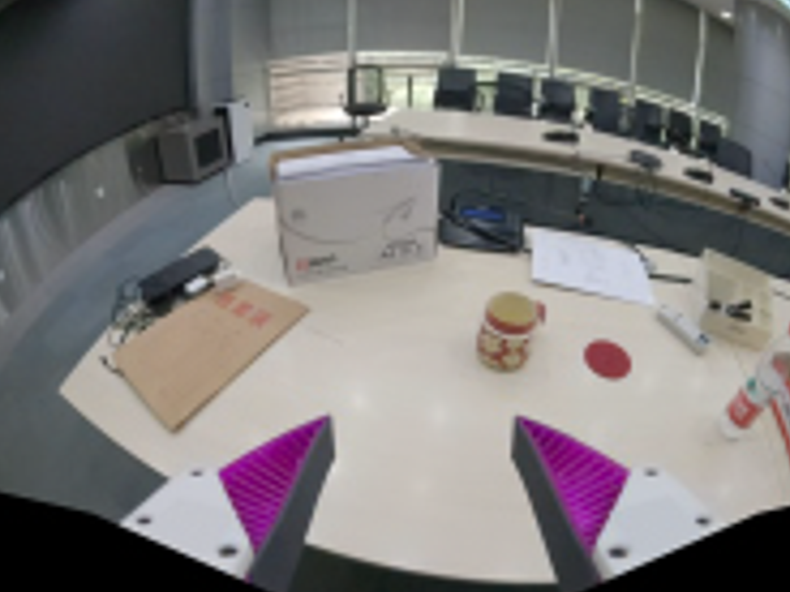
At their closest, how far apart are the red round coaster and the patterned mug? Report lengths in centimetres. 9.1 centimetres
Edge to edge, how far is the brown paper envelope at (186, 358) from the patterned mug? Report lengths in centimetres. 30.1 centimetres
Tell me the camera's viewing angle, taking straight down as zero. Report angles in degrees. 53 deg
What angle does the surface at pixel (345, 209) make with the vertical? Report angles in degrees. 1 deg
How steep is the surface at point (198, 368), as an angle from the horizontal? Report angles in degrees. 1 deg
